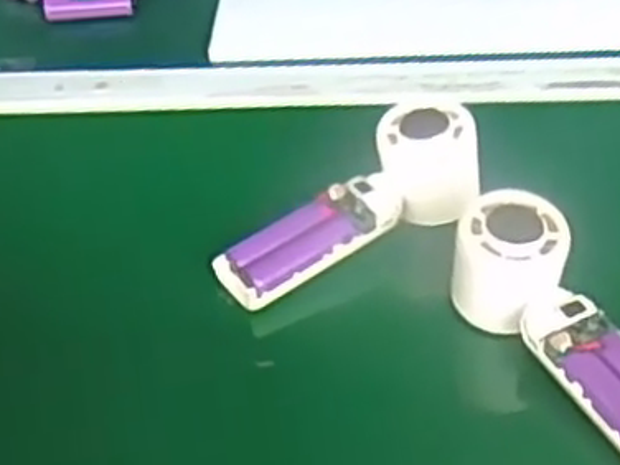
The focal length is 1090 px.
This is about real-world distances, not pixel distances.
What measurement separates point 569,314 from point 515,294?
28 millimetres

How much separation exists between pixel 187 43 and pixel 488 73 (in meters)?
0.22

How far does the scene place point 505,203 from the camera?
1.828ft

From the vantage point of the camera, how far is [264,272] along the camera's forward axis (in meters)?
0.59

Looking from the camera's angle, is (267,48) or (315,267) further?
(267,48)

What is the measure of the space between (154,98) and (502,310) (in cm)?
31.5

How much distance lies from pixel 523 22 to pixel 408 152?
0.24 metres

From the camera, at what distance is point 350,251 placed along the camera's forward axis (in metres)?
0.60

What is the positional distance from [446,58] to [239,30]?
0.501 ft

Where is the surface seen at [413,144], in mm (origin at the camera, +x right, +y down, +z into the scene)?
(59, -50, 611)

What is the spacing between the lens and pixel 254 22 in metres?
0.81

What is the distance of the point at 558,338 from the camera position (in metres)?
0.52

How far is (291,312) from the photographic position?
600mm

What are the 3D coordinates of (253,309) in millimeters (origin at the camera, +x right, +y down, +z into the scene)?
(-30, 41, 588)

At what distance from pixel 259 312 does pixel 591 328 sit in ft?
0.58

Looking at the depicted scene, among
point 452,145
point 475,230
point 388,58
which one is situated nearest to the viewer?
point 475,230

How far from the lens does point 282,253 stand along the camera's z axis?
0.59 meters

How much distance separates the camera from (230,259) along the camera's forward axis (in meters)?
0.60

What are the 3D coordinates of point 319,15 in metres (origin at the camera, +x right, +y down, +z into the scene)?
(0.007, -0.163, 0.813)

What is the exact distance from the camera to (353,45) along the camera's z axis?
0.79 meters

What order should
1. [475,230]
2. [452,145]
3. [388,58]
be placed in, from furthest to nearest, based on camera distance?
[388,58] → [452,145] → [475,230]

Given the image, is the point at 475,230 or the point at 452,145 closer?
the point at 475,230

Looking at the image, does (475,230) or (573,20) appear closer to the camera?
(475,230)
